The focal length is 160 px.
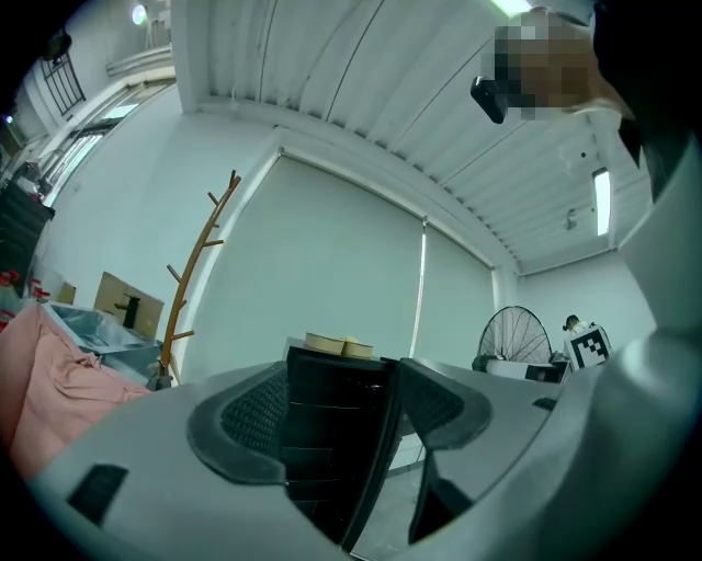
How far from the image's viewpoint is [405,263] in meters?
1.519

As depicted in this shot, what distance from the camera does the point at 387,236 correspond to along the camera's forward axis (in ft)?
4.946

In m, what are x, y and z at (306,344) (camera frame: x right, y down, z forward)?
(-0.140, 0.223, 0.542)

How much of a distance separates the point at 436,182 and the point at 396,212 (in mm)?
641

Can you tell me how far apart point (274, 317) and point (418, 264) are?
4.520 feet

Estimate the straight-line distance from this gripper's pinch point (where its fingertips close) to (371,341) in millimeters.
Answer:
1216

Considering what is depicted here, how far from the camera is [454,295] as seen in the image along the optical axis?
170.8cm

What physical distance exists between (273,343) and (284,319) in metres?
0.174

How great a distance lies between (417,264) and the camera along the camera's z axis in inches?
62.01

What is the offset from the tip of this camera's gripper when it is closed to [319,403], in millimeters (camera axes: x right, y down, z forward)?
(-92, 327, 325)

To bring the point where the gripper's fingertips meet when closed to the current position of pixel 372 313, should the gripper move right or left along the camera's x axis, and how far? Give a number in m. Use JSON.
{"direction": "right", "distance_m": 0.193}

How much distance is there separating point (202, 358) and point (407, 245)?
1904 millimetres

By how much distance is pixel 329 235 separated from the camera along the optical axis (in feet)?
4.226

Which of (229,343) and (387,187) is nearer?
(229,343)

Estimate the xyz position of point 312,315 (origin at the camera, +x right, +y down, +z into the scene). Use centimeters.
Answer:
(-24.1, 23.9, 111.2)

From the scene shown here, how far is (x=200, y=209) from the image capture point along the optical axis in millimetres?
780

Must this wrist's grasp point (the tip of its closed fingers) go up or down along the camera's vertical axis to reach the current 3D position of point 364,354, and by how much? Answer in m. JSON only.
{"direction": "down", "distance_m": 0.210}

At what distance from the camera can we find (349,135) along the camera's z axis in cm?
128.6

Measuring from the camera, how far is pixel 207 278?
89.3 cm

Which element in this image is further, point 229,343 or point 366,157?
point 366,157

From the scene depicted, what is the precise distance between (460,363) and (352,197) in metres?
2.132

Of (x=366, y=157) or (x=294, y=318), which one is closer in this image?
(x=294, y=318)

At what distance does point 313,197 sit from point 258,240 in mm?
592

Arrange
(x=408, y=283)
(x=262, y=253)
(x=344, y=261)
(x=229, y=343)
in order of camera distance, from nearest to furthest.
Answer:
(x=229, y=343), (x=262, y=253), (x=344, y=261), (x=408, y=283)

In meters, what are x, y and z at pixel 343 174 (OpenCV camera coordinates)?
(-0.031, -1.030, 1.443)

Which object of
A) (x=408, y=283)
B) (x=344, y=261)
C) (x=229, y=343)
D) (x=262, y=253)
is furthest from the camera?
(x=408, y=283)

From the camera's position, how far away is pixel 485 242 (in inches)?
75.13
